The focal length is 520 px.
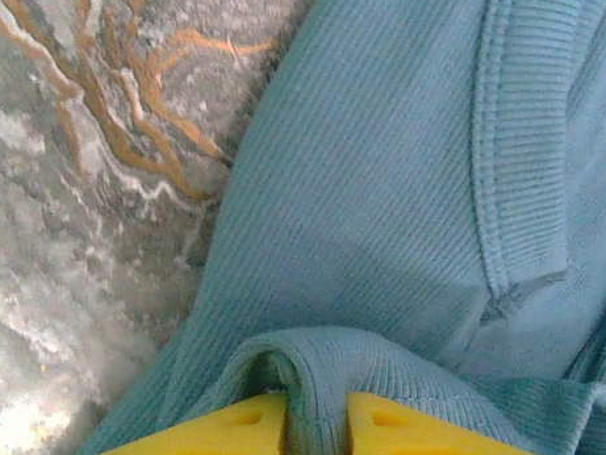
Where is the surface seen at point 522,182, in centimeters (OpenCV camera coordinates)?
(5.6, -1.2, 13.1)

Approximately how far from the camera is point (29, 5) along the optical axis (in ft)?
0.29

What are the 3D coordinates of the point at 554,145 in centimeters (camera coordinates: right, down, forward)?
(6.4, -2.1, 13.1)

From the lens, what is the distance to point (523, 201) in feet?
0.43

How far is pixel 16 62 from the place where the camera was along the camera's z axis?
90 mm

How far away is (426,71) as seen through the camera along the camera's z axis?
114 millimetres

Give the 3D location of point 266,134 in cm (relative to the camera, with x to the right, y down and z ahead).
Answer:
(-0.7, -1.9, 10.6)

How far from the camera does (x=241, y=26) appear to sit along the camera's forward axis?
10.2cm

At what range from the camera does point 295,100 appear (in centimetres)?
10.5

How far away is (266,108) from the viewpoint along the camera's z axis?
10.5 centimetres

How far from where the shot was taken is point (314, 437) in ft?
0.26

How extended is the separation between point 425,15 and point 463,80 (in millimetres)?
18

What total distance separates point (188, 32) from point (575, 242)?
12.5cm

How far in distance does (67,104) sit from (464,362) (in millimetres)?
123

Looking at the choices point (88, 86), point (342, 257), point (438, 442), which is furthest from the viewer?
point (342, 257)

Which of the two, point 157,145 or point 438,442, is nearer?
point 438,442

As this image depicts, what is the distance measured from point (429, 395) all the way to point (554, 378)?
92 millimetres

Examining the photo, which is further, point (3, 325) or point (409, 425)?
point (3, 325)

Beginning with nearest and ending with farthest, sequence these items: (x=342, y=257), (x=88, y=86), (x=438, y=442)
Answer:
(x=438, y=442) < (x=88, y=86) < (x=342, y=257)

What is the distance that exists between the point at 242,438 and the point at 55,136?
2.53 inches

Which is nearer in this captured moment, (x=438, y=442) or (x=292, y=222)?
(x=438, y=442)

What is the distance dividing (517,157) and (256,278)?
72 millimetres

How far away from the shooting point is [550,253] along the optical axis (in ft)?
0.47
